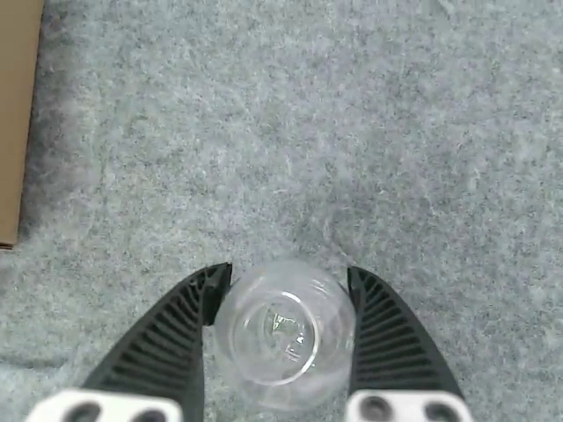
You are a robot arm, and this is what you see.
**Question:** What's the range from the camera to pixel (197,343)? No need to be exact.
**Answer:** About 4 inches from the camera.

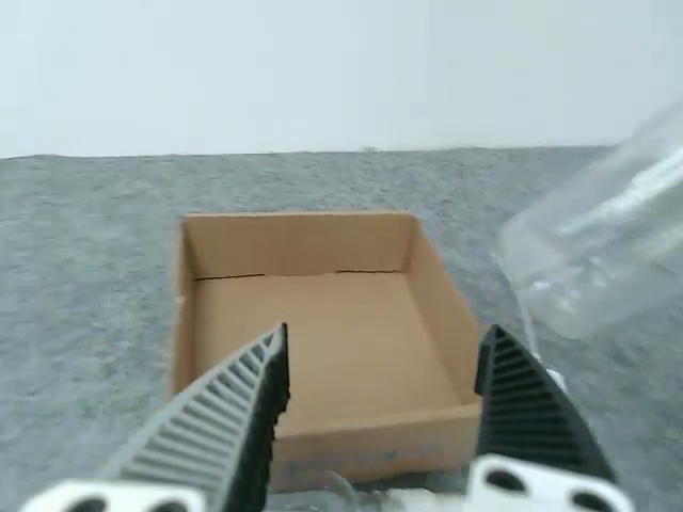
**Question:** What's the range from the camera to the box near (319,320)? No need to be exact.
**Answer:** About 13 inches from the camera.

